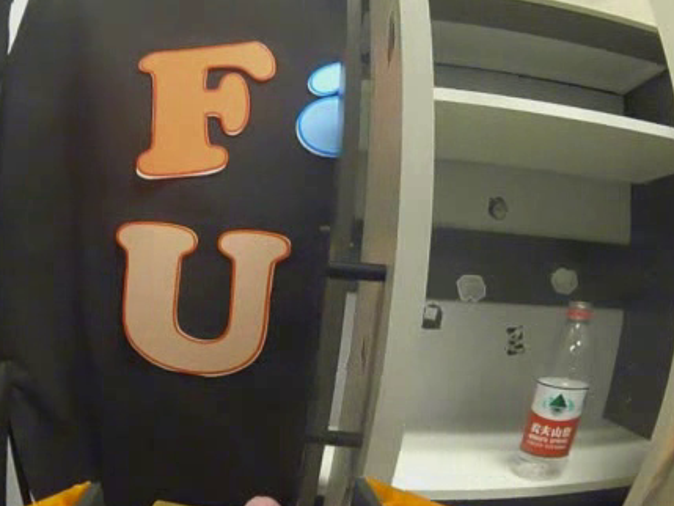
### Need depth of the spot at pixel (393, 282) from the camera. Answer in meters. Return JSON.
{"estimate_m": 0.224}

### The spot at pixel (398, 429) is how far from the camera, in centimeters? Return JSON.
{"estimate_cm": 22.3}

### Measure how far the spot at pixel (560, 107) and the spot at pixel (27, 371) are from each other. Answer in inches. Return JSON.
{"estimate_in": 39.9}

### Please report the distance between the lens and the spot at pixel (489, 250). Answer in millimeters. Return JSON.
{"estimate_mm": 760}

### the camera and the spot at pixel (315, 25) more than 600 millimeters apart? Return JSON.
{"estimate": true}

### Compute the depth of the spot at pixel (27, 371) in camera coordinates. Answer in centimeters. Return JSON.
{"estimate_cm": 82.1}

